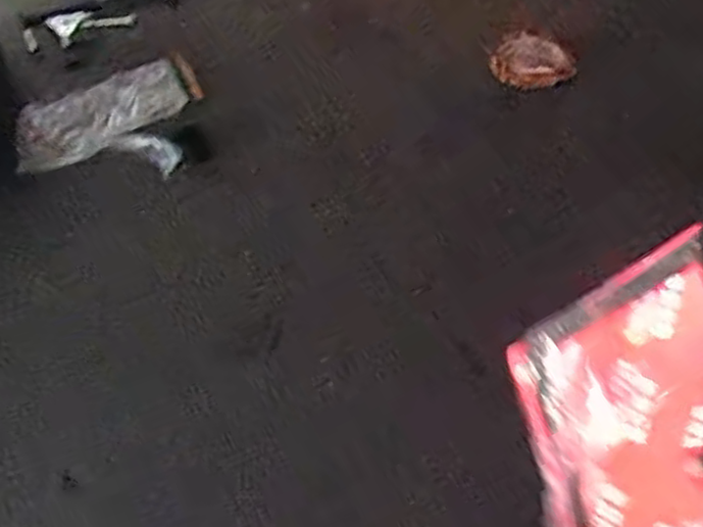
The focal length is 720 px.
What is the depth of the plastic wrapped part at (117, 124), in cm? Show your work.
Edges: (21, 110), (180, 112)
Actual span ~ 31.8 cm
Span in pixels = sqrt((180 - 21)**2 + (112 - 110)**2) = 159 px
Distance from the camera = focal length * actual span / span in pixels = 720 * 31.8 / 159 = 144.0 cm
